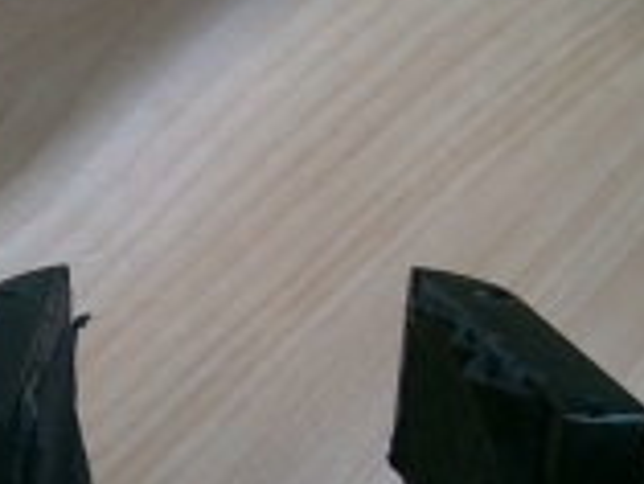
<question>The point at (346, 350) is less than 50 cm from camera, true? Return JSON.</question>
<answer>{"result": true}</answer>
<question>Which is the closer of the two, the point at (244, 215) or the point at (506, 219)? Return JSON.</question>
<answer>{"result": "point at (244, 215)"}</answer>
<question>The point at (399, 178) and the point at (465, 387): which of them is farther from the lens? Return JSON.</question>
<answer>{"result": "point at (399, 178)"}</answer>
<question>Can you tell if the point at (543, 264) is more than 30 cm away from the camera? Return JSON.</question>
<answer>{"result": false}</answer>
<question>Does the point at (391, 276) sit beyond the 9 cm mark from the camera? Return JSON.</question>
<answer>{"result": true}</answer>
<question>Calculate the distance from the point at (399, 178) to the point at (506, 219). (Unit: cm) Return JSON.</question>
<answer>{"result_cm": 3.0}</answer>
<question>How long would a straight line from the point at (346, 350) to the point at (244, 215) be? (Unit: cm) Return JSON.</question>
<answer>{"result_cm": 3.8}</answer>
